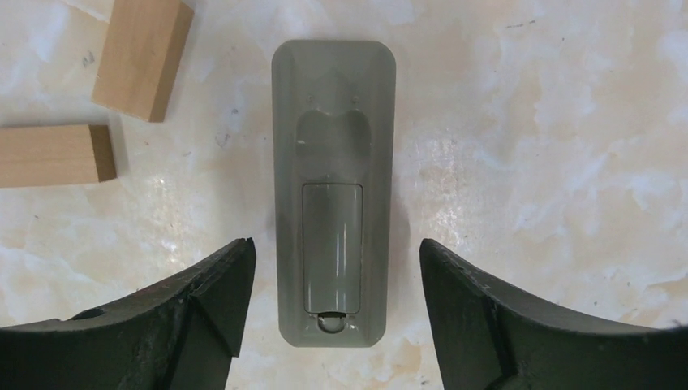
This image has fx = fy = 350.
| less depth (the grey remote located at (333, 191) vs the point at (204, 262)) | The point at (204, 262). |
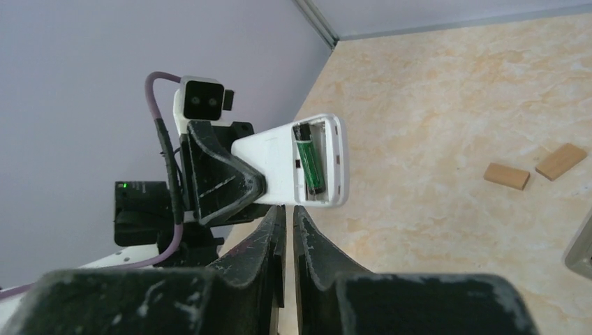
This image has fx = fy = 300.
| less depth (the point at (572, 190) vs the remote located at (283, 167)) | The remote located at (283, 167). |
